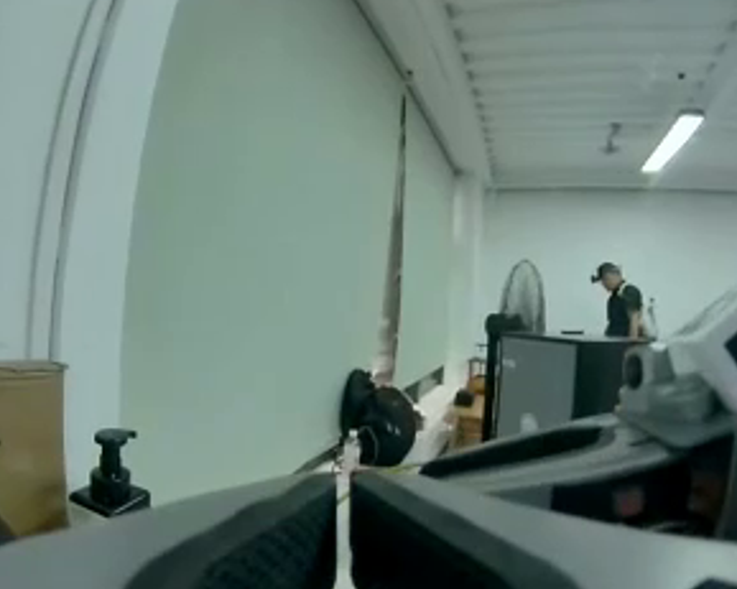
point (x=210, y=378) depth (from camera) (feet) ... 2.9
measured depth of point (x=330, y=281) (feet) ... 4.9
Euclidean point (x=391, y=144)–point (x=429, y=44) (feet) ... 2.2
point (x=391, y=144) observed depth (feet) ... 6.7
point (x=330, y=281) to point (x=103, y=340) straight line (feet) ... 3.5
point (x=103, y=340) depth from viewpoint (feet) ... 1.4
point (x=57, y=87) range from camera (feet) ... 1.2
